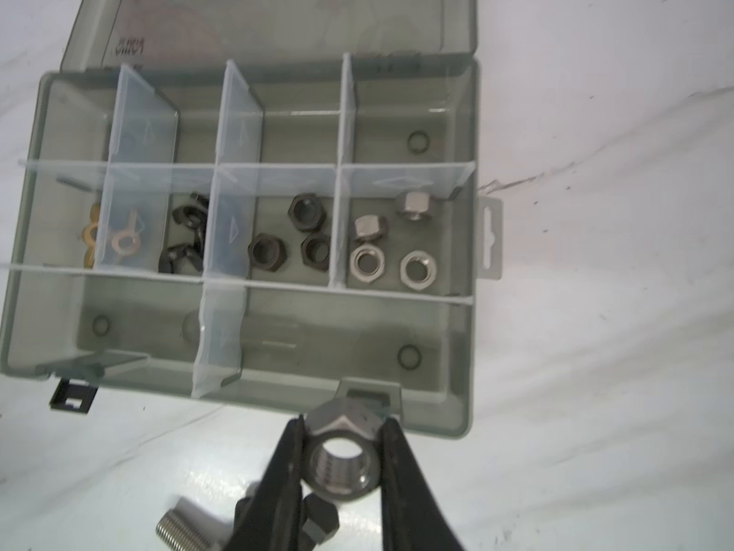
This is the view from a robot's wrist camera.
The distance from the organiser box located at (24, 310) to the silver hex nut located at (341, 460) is 10.2 inches.
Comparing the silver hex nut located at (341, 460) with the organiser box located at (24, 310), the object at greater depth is the organiser box.
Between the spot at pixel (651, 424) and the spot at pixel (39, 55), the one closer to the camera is the spot at pixel (651, 424).
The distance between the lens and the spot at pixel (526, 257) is 8.5 inches.
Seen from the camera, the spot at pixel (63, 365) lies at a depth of 7.2 inches.
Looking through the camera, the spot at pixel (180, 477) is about 8.7 inches away.
